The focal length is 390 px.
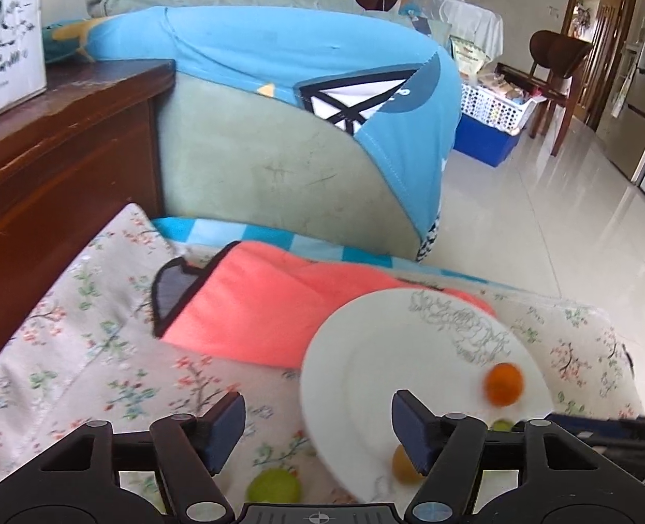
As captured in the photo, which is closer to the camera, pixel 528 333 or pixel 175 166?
pixel 528 333

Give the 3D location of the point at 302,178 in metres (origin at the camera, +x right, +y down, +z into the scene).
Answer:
(-0.021, -0.089, 0.405)

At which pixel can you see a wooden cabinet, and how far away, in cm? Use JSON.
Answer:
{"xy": [10, 182], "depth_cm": 20.4}

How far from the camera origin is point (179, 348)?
28.6 cm

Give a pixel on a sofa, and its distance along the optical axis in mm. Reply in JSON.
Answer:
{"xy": [294, 166], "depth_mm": 399}

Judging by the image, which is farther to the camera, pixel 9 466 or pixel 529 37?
pixel 529 37

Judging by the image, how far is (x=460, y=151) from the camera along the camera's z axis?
171.0cm

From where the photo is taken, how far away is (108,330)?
0.929 ft

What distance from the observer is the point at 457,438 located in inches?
3.31

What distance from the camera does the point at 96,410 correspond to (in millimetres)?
229

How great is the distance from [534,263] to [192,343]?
1.101 meters

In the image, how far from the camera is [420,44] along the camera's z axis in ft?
1.016

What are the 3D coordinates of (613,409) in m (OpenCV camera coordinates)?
(0.291, 0.136, 0.282)

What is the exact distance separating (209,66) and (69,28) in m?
0.242

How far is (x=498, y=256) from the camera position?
106.5 cm

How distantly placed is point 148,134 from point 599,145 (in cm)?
402.0

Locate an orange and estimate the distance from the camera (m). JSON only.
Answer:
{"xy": [503, 385], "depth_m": 0.264}

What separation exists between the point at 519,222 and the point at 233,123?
3.906 ft

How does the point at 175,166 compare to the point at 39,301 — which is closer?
the point at 39,301

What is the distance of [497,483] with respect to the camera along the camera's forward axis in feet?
0.674
